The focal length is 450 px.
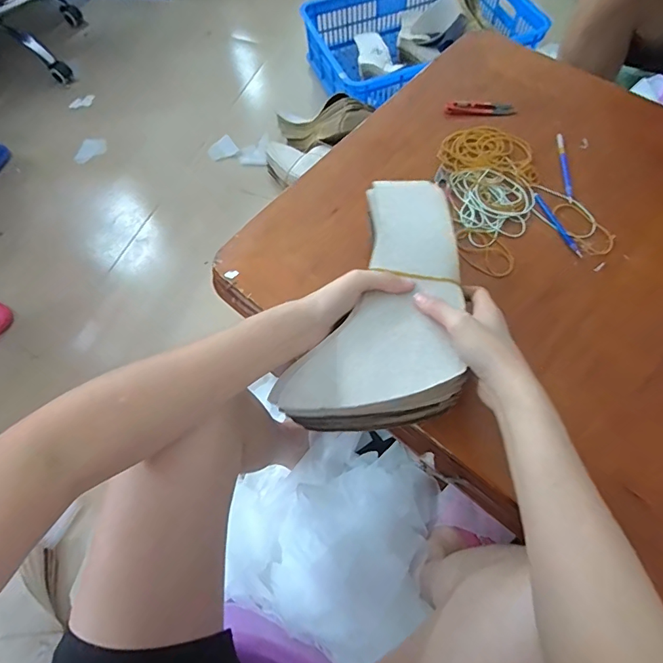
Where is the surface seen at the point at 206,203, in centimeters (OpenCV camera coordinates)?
(-32.6, -33.3, 117.4)

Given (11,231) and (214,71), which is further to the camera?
(214,71)

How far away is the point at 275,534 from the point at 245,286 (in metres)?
0.414

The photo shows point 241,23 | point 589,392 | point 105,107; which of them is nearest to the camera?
point 589,392

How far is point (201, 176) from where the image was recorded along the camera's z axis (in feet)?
3.987

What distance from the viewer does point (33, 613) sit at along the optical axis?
2.477 ft

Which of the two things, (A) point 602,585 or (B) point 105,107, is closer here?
(A) point 602,585

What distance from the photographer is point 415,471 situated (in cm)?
71.9

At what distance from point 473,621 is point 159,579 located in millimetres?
291

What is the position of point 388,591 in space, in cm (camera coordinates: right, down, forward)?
(7.7, 35.2, 60.9)

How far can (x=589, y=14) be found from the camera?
2.451ft

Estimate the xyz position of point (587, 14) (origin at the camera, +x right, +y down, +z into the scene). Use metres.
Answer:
(0.431, -0.532, 0.749)

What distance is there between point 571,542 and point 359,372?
0.195 meters

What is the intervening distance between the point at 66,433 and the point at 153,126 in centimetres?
125.7

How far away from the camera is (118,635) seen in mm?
418

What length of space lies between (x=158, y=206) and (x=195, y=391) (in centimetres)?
100.1

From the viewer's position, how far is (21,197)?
1.231 meters

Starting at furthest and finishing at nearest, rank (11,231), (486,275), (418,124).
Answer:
(11,231)
(418,124)
(486,275)

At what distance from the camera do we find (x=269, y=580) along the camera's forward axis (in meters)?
0.693

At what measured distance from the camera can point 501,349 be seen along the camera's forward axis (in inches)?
13.86

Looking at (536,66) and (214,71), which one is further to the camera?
(214,71)

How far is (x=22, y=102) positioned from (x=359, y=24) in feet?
3.511

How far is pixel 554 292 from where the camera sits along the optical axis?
528mm
